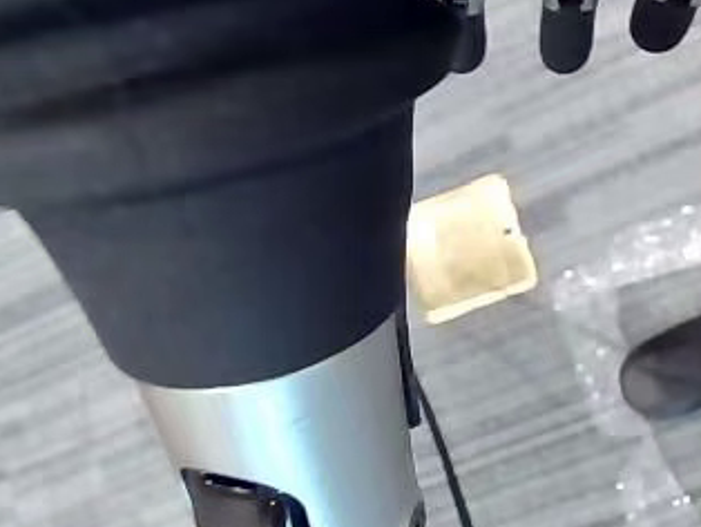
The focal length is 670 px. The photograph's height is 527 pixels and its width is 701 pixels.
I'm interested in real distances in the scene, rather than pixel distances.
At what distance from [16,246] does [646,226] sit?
73.2 centimetres

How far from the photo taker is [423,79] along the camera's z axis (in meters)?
0.055

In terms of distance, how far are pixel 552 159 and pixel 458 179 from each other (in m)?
0.093

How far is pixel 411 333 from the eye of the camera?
0.660 m

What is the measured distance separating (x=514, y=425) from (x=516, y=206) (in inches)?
7.89

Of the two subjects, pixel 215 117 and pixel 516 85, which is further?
pixel 516 85

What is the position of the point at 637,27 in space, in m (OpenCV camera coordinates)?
(0.079, -0.065, 0.172)

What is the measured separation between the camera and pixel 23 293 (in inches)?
34.28

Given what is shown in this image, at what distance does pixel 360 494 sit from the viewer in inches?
2.67

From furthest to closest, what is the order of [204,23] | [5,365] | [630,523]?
[5,365] > [630,523] > [204,23]

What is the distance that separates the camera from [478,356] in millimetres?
629

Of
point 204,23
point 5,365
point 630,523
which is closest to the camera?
point 204,23

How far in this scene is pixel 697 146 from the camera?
1.803 ft

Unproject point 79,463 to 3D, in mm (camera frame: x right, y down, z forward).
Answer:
(-289, 215, 807)

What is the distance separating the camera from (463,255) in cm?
64.8

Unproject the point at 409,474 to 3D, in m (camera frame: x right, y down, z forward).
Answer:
(0.007, 0.023, 0.076)

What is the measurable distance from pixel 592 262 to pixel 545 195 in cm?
7.5

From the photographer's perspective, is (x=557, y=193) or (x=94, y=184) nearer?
(x=94, y=184)

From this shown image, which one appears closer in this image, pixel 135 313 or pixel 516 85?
pixel 135 313

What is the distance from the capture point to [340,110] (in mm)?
50

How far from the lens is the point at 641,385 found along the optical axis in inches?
21.64

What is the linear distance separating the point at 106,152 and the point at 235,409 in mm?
25
